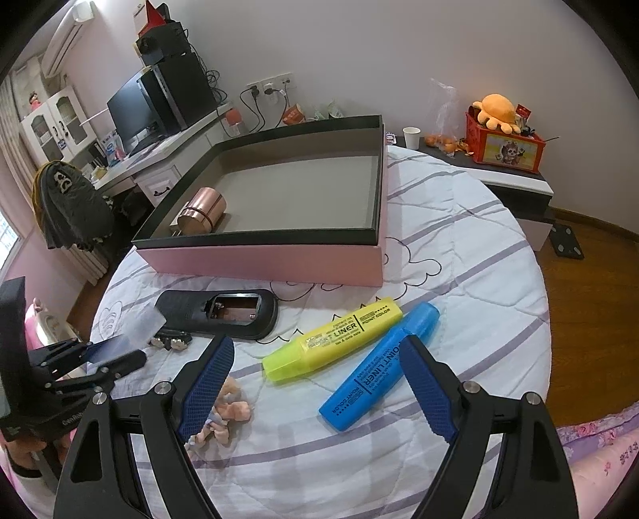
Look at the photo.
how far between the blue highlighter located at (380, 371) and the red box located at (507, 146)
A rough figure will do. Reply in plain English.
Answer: They're about 1.02 meters apart.
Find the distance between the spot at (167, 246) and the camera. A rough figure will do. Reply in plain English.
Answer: About 0.22 meters.
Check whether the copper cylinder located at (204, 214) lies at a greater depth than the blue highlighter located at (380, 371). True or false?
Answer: true
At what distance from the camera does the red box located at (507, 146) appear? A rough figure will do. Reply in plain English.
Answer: About 0.63 meters.
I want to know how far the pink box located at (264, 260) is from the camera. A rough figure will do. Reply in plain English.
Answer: 0.20 meters.
